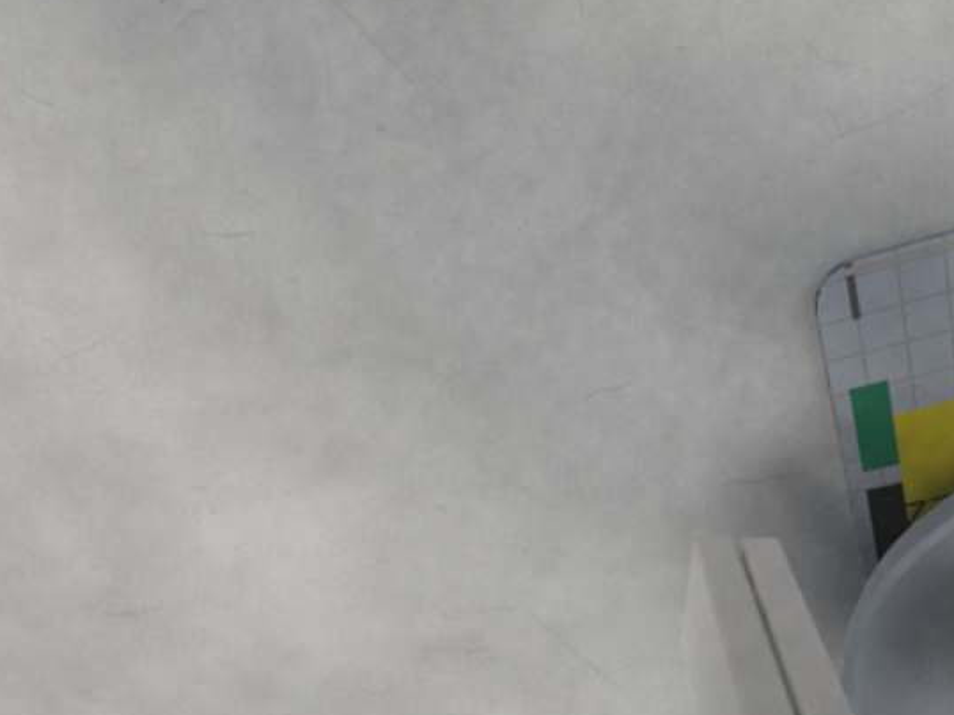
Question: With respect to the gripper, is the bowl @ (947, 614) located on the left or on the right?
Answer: right

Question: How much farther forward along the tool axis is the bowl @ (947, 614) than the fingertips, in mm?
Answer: 64 mm

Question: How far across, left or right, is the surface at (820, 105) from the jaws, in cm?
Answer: right by 2.7 cm

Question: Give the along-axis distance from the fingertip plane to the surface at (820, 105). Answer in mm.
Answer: 72 mm

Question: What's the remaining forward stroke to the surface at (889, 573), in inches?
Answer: 1.6 in

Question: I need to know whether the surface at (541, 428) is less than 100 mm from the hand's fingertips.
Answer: yes

